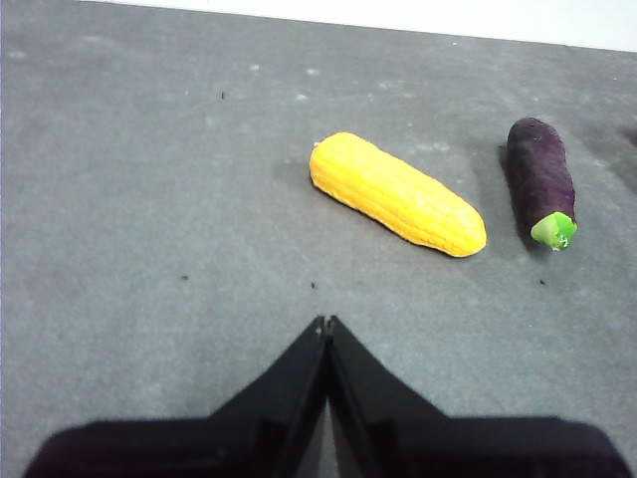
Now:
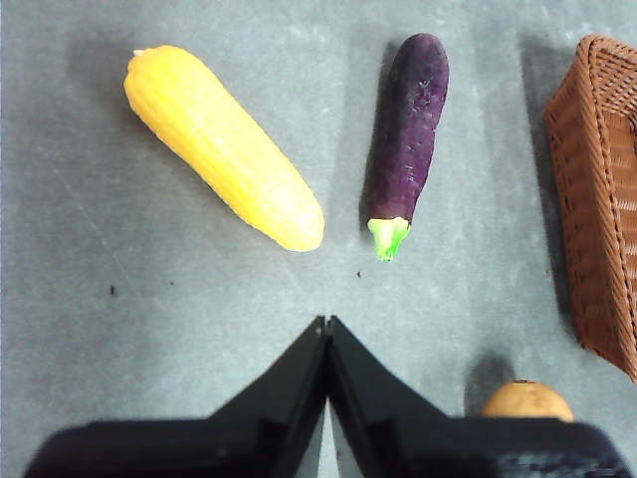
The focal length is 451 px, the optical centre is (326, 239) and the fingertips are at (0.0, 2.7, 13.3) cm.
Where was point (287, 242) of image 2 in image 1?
[454, 238]
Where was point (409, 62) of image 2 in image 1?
[518, 133]
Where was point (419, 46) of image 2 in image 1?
[522, 122]
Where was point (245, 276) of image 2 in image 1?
[423, 280]
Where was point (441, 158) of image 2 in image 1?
[589, 203]
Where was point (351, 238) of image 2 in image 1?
[521, 255]
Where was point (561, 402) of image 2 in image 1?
out of view
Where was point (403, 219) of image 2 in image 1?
[563, 214]
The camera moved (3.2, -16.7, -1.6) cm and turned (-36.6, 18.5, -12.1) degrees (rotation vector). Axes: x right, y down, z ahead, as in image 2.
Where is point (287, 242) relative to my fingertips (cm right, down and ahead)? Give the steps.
Match in image 1: (454, 238)
Lens distortion: small
Corrected for the turn = (454, 238) rotated by (36.6, -18.5, 12.1) degrees = (344, -71)
Parallax in y = -71 - 242 = -313 px
Pixels from centre = -71 - 239 = -310 px
Depth = (focal length · move down - pixels from centre · move ahead) / parallax = (451 · (-16.7) - (-310) · (-1.6)) / (-313) = (-7531.7 - 496) / (-313) = -8027.7 / (-313) = 25.6 cm
Right of the camera = (x - centre x) · depth / focal length = (287 - 326) · 25.6 / 451 = -2.2 cm
Down from the camera = (y - centre y) · depth / focal length = (242 - 239) · 25.6 / 451 = 0.2 cm
From the fingertips = (right, down, depth) - fingertips = (-2.2, 0.2, 25.6) - (0.0, 2.7, 13.3) = (-2.2, -2.5, 12.3) cm
Between the fingers? no
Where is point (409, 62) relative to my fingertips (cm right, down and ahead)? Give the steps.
Match in image 1: (518, 133)
Lens distortion: small
Corrected for the turn = (518, 133) rotated by (36.6, -18.5, 12.1) degrees = (462, -200)
Parallax in y = -200 - 62 = -262 px
Pixels from centre = -200 - 239 = -439 px
Depth = (focal length · move down - pixels from centre · move ahead) / parallax = (451 · (-16.7) - (-439) · (-1.6)) / (-262) = (-7531.7 - 702.4) / (-262) = -8234.1 / (-262) = 31.4 cm
Right of the camera = (x - centre x) · depth / focal length = (409 - 326) · 31.4 / 451 = 5.8 cm
Down from the camera = (y - centre y) · depth / focal length = (62 - 239) · 31.4 / 451 = -12.3 cm
From the fingertips = (right, down, depth) - fingertips = (5.8, -12.3, 31.4) - (0.0, 2.7, 13.3) = (5.8, -15.0, 18.1) cm
Between the fingers? no
